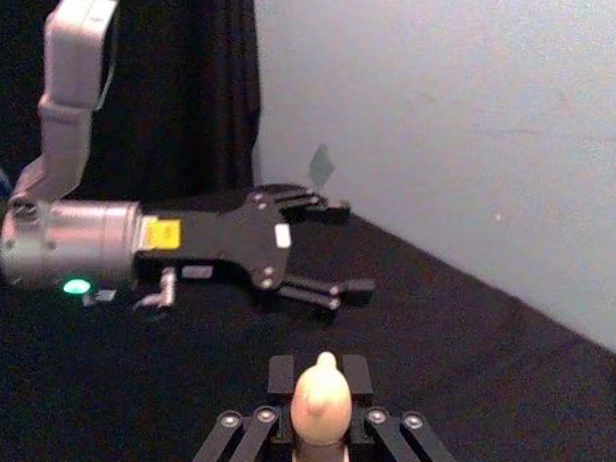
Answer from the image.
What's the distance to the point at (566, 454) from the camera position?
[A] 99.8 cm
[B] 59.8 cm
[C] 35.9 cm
[C] 35.9 cm
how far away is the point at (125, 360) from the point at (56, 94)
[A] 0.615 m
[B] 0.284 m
[B] 0.284 m
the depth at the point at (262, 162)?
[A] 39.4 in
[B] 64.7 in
[A] 39.4 in
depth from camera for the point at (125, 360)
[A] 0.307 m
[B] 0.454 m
[B] 0.454 m
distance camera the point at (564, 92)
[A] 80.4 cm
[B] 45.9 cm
[B] 45.9 cm
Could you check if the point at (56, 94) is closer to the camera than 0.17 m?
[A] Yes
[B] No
[B] No
